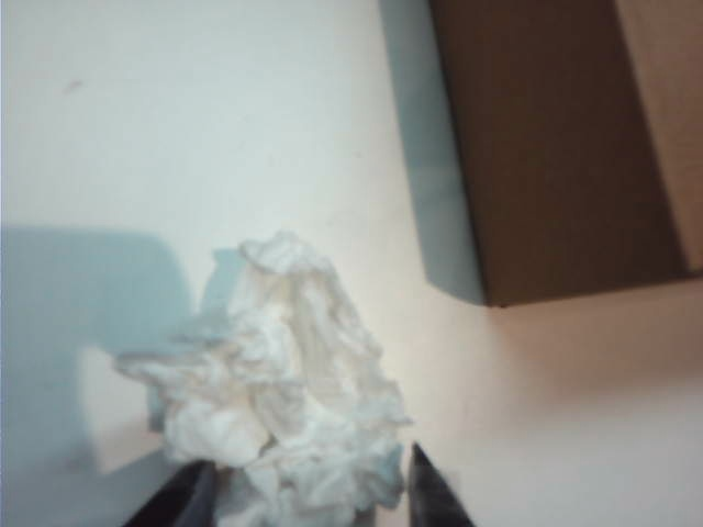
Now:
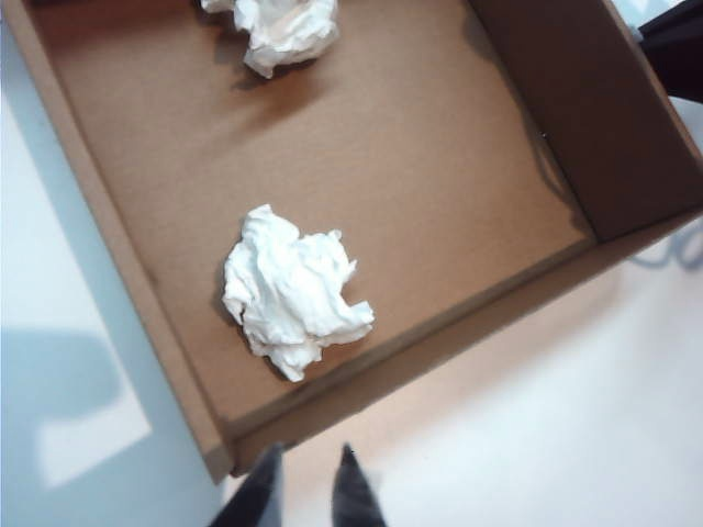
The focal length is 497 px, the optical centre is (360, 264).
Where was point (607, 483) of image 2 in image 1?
out of view
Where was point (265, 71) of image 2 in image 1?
out of view
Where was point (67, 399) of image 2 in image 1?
[340, 180]
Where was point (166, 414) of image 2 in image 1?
[440, 241]
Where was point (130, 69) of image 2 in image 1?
out of view
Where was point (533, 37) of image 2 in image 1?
out of view
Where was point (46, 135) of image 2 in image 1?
out of view
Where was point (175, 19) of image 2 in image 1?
out of view
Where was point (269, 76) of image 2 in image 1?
out of view
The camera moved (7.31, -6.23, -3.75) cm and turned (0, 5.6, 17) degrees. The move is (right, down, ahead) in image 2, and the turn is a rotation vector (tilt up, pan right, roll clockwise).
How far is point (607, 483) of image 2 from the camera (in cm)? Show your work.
Same point in image 1: out of view, so can't triangulate
Depth ≈ 22.0 cm
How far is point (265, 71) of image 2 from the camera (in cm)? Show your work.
Same point in image 1: out of view, so can't triangulate
Depth ≈ 20.6 cm
